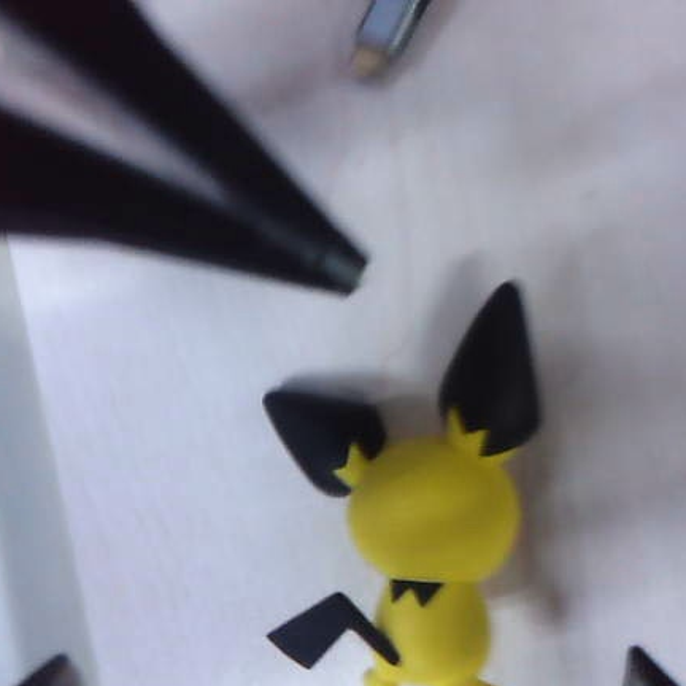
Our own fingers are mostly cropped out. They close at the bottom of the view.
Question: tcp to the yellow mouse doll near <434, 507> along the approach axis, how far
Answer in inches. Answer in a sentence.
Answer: In the pointing direction, the distance still to close between the jaws and the yellow mouse doll near <434, 507> is 1.2 in.

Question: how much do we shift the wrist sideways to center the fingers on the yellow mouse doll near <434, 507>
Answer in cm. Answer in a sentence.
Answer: The side-to-side move that centers the gripper on the yellow mouse doll near <434, 507> is 1.0 cm right.

